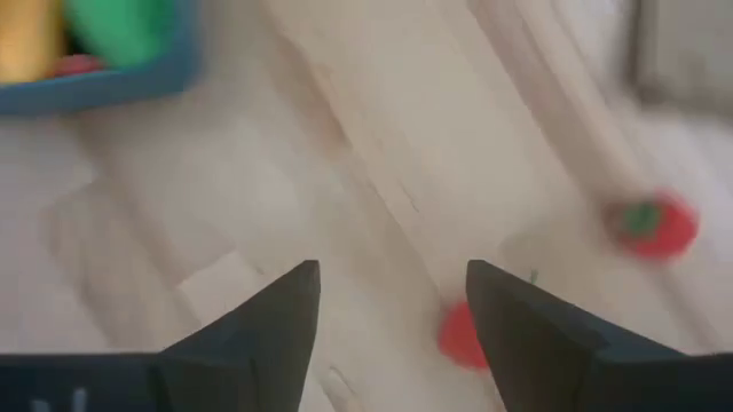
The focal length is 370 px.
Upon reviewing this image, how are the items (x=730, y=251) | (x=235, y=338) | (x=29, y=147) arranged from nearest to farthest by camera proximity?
(x=235, y=338)
(x=29, y=147)
(x=730, y=251)

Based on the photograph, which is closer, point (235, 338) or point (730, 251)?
point (235, 338)

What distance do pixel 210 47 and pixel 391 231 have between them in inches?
6.21

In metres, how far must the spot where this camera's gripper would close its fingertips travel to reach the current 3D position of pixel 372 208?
0.12

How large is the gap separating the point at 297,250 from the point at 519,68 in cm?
18.3

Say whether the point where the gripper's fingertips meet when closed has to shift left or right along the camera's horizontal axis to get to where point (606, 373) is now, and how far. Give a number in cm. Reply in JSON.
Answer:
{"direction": "right", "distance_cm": 2.6}

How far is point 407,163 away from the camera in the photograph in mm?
232

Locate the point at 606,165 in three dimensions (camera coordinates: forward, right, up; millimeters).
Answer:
(242, 160, 28)

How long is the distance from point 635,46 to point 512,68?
8.4 cm

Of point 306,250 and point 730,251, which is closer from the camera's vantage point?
point 306,250

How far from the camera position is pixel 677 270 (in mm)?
248

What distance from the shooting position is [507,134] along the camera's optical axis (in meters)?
0.24

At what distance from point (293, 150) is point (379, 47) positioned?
0.276ft

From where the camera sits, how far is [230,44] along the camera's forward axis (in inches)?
8.89

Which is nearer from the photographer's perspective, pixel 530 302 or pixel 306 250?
pixel 530 302

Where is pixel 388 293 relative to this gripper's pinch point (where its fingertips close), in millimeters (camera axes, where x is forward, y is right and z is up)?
(123, 5, -35)

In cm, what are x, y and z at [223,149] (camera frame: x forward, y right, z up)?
(22.5, -8.5, 3.6)

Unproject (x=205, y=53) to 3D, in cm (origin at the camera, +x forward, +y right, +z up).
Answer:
(22.5, -9.6, 9.5)

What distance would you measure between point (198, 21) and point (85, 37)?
0.07 m

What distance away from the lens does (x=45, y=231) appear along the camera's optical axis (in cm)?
21.8

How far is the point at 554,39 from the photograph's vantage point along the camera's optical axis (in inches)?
9.44

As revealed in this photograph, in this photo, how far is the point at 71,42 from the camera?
0.628 feet

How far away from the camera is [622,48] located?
0.797 ft

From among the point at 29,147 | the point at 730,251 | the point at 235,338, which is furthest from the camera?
the point at 730,251

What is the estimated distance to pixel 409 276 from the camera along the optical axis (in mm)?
232

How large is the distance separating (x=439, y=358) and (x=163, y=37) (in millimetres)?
238

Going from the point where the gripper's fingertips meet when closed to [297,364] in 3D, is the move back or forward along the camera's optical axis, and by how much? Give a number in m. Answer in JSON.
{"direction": "back", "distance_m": 0.029}
